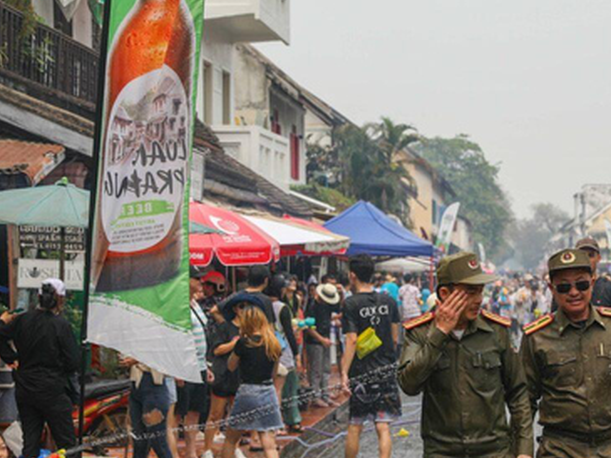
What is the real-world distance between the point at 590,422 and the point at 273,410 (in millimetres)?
4525

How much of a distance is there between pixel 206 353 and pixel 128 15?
4.49 meters

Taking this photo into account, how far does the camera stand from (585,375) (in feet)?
18.1

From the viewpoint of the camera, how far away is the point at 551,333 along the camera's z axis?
5.64 m

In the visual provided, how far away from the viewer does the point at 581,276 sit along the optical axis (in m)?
5.49

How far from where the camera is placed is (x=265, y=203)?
2642 cm

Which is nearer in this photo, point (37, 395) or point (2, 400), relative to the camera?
point (37, 395)

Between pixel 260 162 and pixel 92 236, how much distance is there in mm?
23952

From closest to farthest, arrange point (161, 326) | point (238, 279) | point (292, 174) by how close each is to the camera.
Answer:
point (161, 326) < point (238, 279) < point (292, 174)

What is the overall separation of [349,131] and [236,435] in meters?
41.9

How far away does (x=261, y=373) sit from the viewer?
9689mm

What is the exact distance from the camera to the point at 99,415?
11.6 metres

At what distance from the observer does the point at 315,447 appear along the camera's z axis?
13.4 metres

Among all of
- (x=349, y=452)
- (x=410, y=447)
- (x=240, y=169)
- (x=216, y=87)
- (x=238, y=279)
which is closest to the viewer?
(x=349, y=452)

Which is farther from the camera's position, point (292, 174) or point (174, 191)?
point (292, 174)

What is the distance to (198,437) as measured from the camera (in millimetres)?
13245

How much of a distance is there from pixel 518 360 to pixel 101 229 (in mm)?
3215

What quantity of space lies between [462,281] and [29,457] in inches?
186

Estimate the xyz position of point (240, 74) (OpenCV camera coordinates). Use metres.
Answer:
(-1.74, -4.16, 33.02)

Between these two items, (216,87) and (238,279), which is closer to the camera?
(238,279)

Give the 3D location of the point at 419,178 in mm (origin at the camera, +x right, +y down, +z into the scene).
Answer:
(7312, -3279, 77438)

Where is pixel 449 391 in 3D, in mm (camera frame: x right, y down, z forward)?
(639, 726, 5319)

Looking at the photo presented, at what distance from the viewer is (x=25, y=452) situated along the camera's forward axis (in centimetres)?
885
